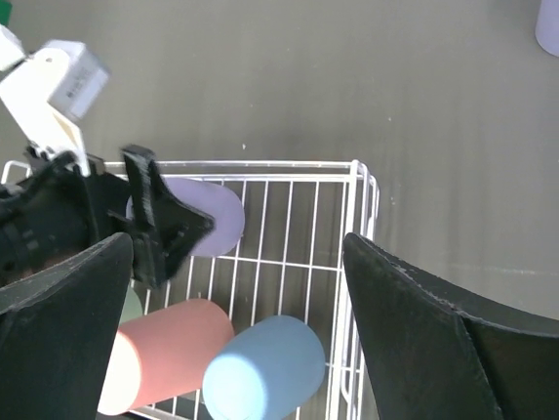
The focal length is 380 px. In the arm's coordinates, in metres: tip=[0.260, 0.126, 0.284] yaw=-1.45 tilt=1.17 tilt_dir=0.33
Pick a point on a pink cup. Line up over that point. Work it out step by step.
Pink cup: pixel (165, 349)
Going straight down, the gripper lands at: (354, 269)
Gap right in the image: about -0.126 m
Gap up in the image: about -0.065 m
Image right, in the arm's axes = (cos(yaw), sin(yaw)) = (cos(-1.45), sin(-1.45)) = (0.121, -0.993)
Image up, in the arm's axes = (-sin(yaw), cos(yaw)) = (0.993, 0.121)
Move = gap right * image right + gap up * image up = -0.126 * (0.121, -0.993) + (-0.065) * (0.993, 0.121) = (-0.080, 0.117) m
Goal = tip + move = (0.260, 0.126) + (-0.080, 0.117) = (0.180, 0.243) m
Distance to move = sqrt((-0.080)^2 + 0.117^2) = 0.142 m
Lined up before the move (within 0.02 m)? 0.142 >= 0.02, so no
